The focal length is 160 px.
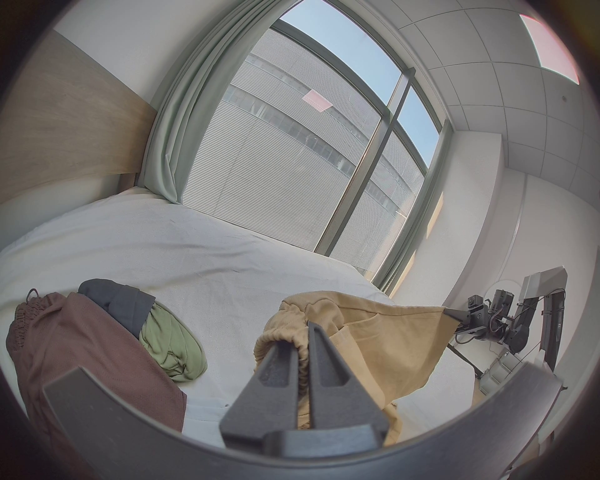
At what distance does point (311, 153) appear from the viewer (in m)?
1.260

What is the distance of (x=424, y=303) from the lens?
5.237ft

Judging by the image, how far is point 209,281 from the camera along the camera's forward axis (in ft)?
1.419

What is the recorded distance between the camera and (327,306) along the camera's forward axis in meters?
0.107

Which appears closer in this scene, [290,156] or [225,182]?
[225,182]

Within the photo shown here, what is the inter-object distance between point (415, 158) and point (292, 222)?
1.894 metres

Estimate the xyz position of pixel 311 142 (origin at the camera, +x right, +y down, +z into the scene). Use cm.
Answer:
(10.1, -81.2, 122.7)

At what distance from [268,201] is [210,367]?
1.180 meters

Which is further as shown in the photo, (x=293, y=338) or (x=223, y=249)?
(x=223, y=249)

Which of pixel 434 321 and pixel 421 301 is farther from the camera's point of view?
pixel 421 301

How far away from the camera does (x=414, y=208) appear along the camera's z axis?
1807 millimetres

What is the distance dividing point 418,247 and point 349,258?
40.14 inches

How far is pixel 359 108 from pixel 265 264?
1665 mm

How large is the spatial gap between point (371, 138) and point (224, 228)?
1.628 meters

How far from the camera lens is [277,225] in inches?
54.01

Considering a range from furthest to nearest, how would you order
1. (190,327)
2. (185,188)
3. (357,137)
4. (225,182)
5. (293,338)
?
1. (357,137)
2. (225,182)
3. (185,188)
4. (190,327)
5. (293,338)

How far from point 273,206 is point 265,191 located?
13.8 cm

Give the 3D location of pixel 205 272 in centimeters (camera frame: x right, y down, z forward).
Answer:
(-29.0, 9.9, 45.4)

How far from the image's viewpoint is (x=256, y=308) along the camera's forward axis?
0.434 m

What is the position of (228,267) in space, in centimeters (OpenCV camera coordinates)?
(-25.9, 9.7, 55.9)

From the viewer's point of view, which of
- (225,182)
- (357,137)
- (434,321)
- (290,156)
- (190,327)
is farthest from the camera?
(357,137)

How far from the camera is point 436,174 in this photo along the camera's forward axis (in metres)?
1.700

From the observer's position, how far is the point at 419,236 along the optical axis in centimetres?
183.4
